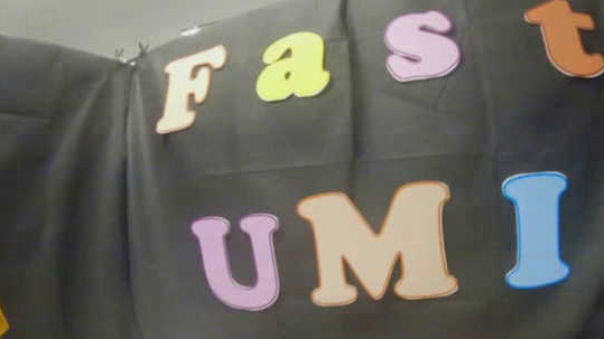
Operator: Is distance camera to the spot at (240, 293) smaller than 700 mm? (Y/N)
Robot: N
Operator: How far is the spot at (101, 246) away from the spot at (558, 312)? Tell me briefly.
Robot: Estimated: 1340 mm.
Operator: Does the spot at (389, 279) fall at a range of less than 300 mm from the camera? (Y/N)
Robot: N
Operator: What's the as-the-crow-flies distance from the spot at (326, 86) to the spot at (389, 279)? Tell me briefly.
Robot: Roughly 563 mm in a straight line.
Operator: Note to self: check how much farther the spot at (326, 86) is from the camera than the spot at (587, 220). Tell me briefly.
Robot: Around 292 mm, I think.
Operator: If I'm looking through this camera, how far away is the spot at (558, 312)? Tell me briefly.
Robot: About 611 mm from the camera.
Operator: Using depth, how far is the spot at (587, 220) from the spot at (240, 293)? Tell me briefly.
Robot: Somewhere around 909 mm.
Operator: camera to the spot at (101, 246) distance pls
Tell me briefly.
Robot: Roughly 1045 mm from the viewpoint.
